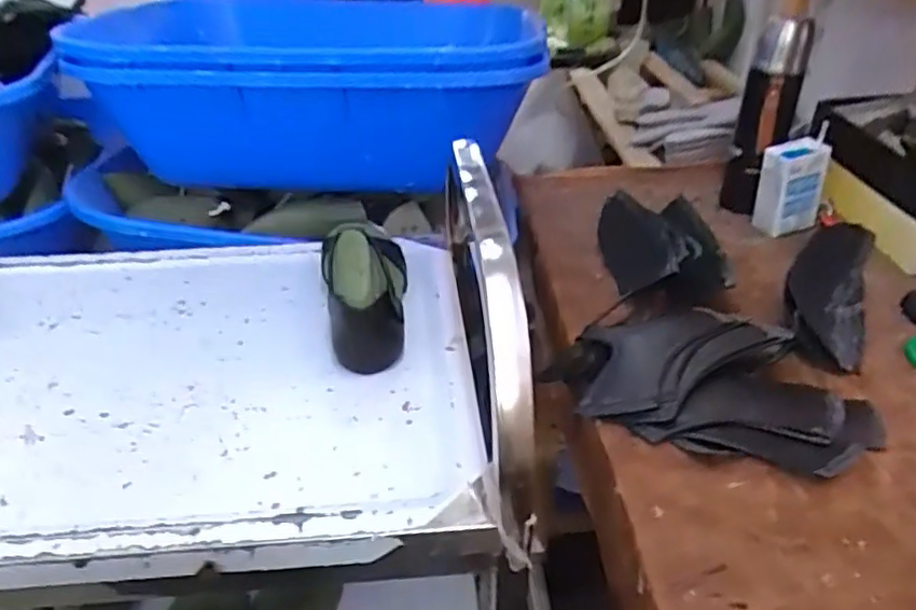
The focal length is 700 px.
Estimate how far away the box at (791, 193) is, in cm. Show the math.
Edge pixels: (799, 138), (780, 237)
Real size: about 12.8 cm
Apparent size = sqrt((799 - 780)^2 + (237 - 138)^2) = 101 px
Depth = focal length * real size / apparent size = 700 * 12.8 / 101 = 88.7 cm
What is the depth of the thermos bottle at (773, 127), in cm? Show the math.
Edge pixels: (790, 16), (740, 214)
Real size: about 25.3 cm
Apparent size = sqrt((790 - 740)^2 + (214 - 16)^2) = 204 px
Depth = focal length * real size / apparent size = 700 * 25.3 / 204 = 86.8 cm
